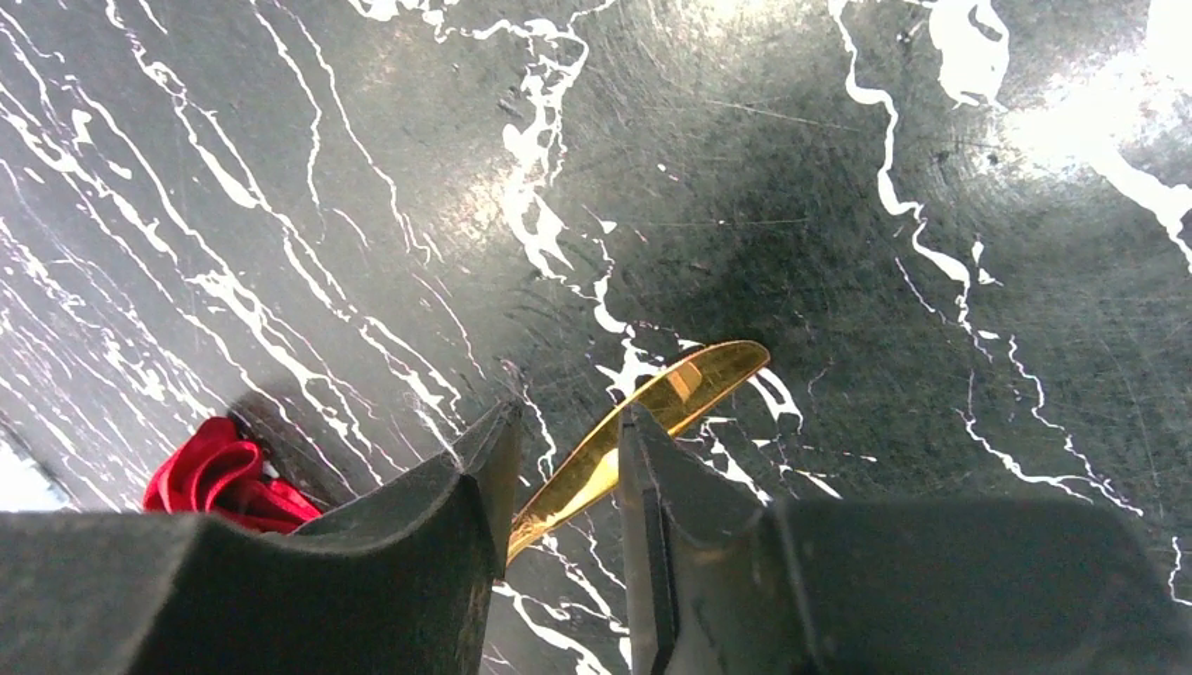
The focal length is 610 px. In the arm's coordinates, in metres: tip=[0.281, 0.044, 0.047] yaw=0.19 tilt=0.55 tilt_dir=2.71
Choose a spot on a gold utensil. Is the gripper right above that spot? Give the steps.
Gold utensil: pixel (689, 387)
Spot straight below the gripper: (624, 343)
Error right in the picture ≈ 0.021 m
Error up in the picture ≈ -0.006 m
Picture right, in the arm's axes = (cos(yaw), sin(yaw)) = (cos(0.19), sin(0.19)) = (0.982, 0.189)
Picture up, in the arm's axes = (-sin(yaw), cos(yaw)) = (-0.189, 0.982)
Move = error right * picture right + error up * picture up = 0.021 * (0.982, 0.189) + (-0.006) * (-0.189, 0.982) = (0.022, -0.002) m
New position = tip + move = (0.281, 0.044) + (0.022, -0.002) = (0.303, 0.042) m
Length of the move = sqrt(0.022^2 + (-0.002)^2) = 0.022 m
Lined up (within 0.02 m)? 0.022 >= 0.02, so no
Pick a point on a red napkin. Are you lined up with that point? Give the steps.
Red napkin: pixel (208, 478)
Spot straight below the gripper: (624, 343)
Error right in the picture ≈ -0.205 m
Error up in the picture ≈ -0.116 m
Picture right, in the arm's axes = (cos(yaw), sin(yaw)) = (cos(0.19), sin(0.19)) = (0.982, 0.189)
Picture up, in the arm's axes = (-sin(yaw), cos(yaw)) = (-0.189, 0.982)
Move = error right * picture right + error up * picture up = -0.205 * (0.982, 0.189) + (-0.116) * (-0.189, 0.982) = (-0.179, -0.153) m
New position = tip + move = (0.281, 0.044) + (-0.179, -0.153) = (0.102, -0.109) m
Length of the move = sqrt((-0.179)^2 + (-0.153)^2) = 0.235 m
Lined up (within 0.02 m)? 0.235 >= 0.02, so no
